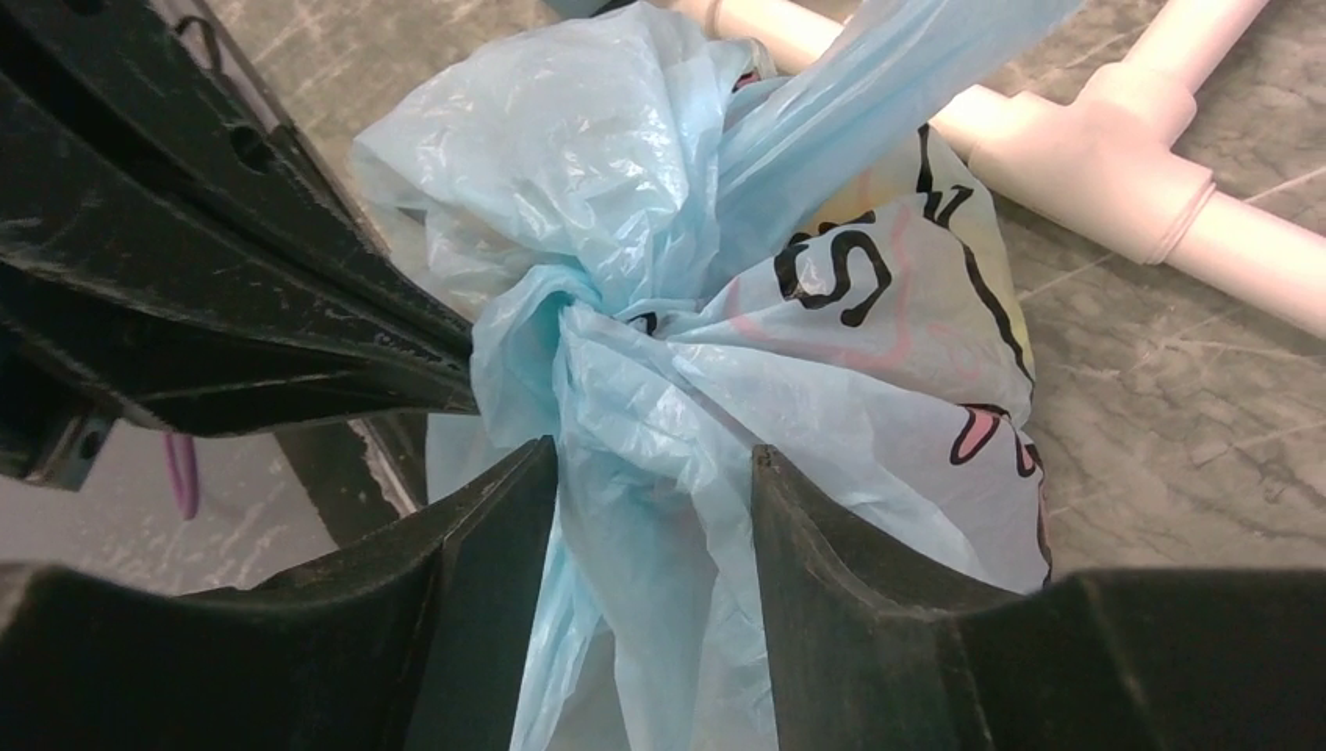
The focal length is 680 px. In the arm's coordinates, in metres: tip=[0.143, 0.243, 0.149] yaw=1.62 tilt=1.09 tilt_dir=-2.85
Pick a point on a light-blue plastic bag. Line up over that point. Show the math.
Light-blue plastic bag: at (610, 183)
Where the gripper would land: (649, 457)
Gap right in the image: about -0.006 m
Gap up in the image: about 0.062 m
Image right, in the arm's axes = (cos(yaw), sin(yaw)) = (cos(1.62), sin(1.62)) = (-0.049, 0.999)
Image up, in the arm's axes = (-sin(yaw), cos(yaw)) = (-0.999, -0.049)
Move = gap right * image right + gap up * image up = -0.006 * (-0.049, 0.999) + 0.062 * (-0.999, -0.049) = (-0.062, -0.009) m
New position = tip + move = (0.143, 0.243) + (-0.062, -0.009) = (0.081, 0.234) m
Distance to move = sqrt((-0.062)^2 + (-0.009)^2) = 0.063 m
Already lined up (within 0.02 m)? 0.063 >= 0.02, so no
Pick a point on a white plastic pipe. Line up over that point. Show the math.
White plastic pipe: at (1079, 160)
Where the gripper would land: (649, 457)
Gap right in the image: about 0.101 m
Gap up in the image: about 0.099 m
Image right, in the arm's axes = (cos(yaw), sin(yaw)) = (cos(1.62), sin(1.62)) = (-0.049, 0.999)
Image up, in the arm's axes = (-sin(yaw), cos(yaw)) = (-0.999, -0.049)
Move = gap right * image right + gap up * image up = 0.101 * (-0.049, 0.999) + 0.099 * (-0.999, -0.049) = (-0.104, 0.096) m
New position = tip + move = (0.143, 0.243) + (-0.104, 0.096) = (0.039, 0.339) m
Distance to move = sqrt((-0.104)^2 + 0.096^2) = 0.142 m
Already lined up (within 0.02 m)? 0.142 >= 0.02, so no
